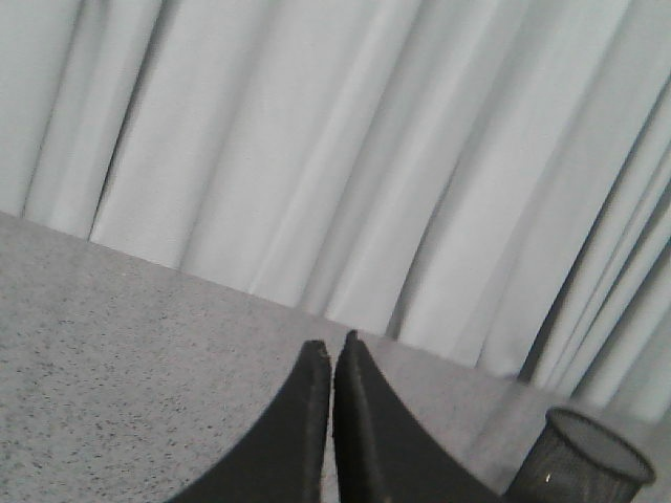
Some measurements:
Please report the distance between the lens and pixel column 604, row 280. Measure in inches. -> around 29.8 in
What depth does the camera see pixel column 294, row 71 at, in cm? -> around 60.6 cm
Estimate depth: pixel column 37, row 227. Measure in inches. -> around 22.3 in
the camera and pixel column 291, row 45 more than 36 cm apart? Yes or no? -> yes
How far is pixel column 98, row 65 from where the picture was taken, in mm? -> around 542 mm
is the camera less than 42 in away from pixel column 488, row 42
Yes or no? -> yes
